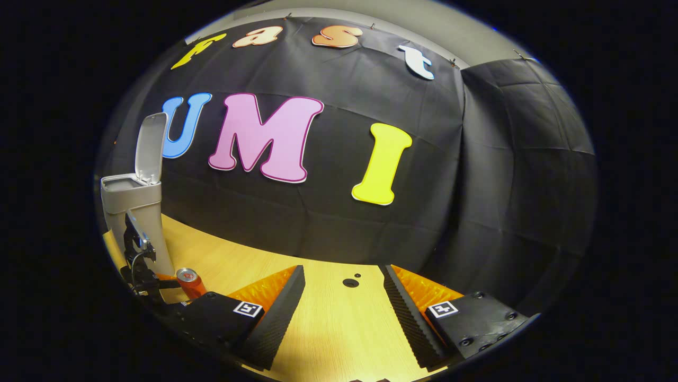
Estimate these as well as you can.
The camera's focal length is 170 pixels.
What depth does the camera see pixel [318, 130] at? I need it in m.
0.468
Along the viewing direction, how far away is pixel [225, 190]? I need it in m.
0.487
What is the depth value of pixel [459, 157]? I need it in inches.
23.1
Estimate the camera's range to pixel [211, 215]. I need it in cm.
51.1
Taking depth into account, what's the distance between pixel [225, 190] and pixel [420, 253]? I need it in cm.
85.7
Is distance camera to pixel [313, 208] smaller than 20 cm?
No
